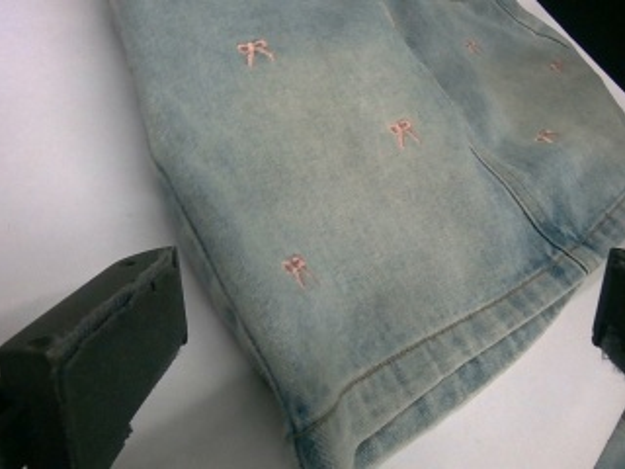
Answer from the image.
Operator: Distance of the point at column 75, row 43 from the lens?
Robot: I'd estimate 0.190 m.
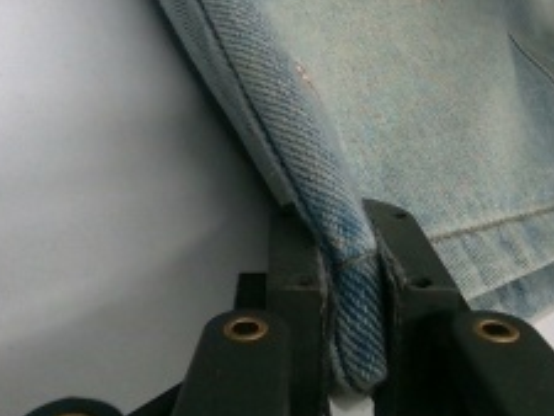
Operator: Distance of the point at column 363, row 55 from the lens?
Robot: I'd estimate 0.165 m.
